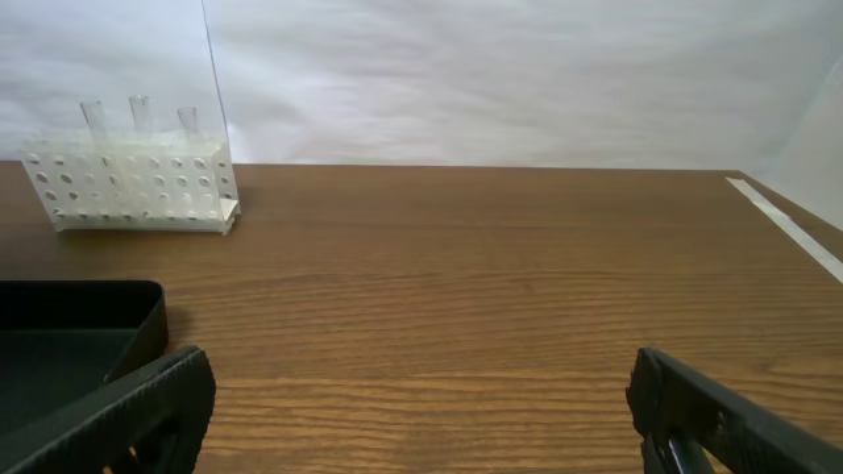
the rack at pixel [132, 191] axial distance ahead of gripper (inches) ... 11.6
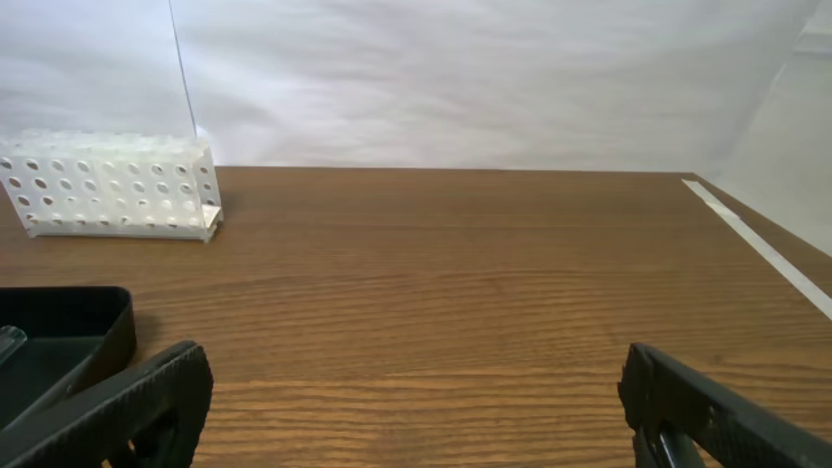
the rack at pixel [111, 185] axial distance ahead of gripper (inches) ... 11.1
